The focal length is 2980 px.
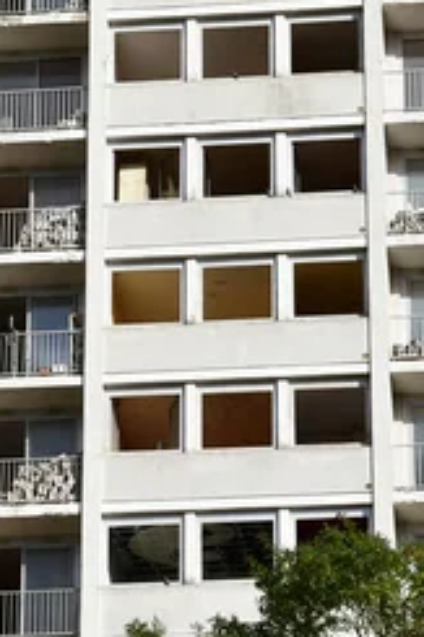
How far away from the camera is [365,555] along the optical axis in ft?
159

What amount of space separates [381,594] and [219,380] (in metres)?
18.2

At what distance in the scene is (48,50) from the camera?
229 ft

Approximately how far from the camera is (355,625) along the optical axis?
48.9 meters

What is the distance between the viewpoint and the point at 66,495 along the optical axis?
65.0 m

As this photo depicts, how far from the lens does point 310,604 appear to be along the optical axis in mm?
48871

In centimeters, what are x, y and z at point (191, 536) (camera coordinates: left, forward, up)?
(45, 6416, -469)

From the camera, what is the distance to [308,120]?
221 ft

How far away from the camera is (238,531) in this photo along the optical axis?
2529 inches

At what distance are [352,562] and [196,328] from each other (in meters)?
18.1

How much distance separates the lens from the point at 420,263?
6680cm

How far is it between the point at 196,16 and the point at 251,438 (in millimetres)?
10104

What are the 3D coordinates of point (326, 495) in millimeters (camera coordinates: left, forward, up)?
(-2455, 64119, -3794)

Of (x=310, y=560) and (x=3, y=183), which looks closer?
(x=310, y=560)

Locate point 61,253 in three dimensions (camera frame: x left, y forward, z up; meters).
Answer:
(3.39, 66.95, 1.46)

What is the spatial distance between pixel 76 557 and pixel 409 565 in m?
17.0

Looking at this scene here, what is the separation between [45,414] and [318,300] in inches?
261

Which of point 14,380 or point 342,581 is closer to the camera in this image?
point 342,581

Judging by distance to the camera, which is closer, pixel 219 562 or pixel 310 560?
pixel 310 560

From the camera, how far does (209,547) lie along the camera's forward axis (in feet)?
211

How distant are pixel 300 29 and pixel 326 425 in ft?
31.3
